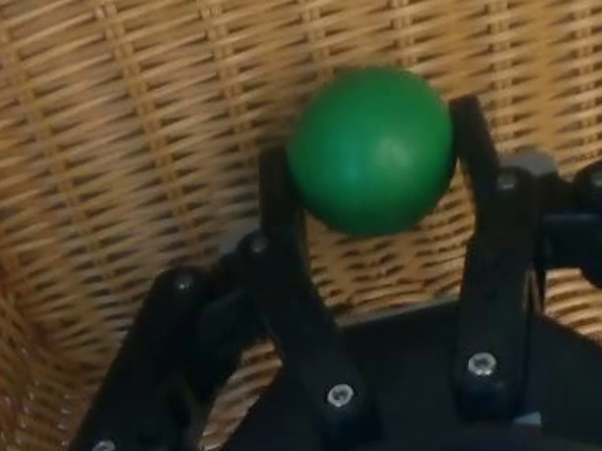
The distance from the camera to the surface at 486,21 is 279 millimetres.
In camera coordinates, the surface at 428,59 has a depth of 281 millimetres.
The camera sees the surface at 70,427 at a depth of 301 millimetres.
The Euclidean distance from the surface at 486,21 to the surface at 70,427 measures 175 millimetres.
The camera is separated from the surface at 402,216 by 208 millimetres.
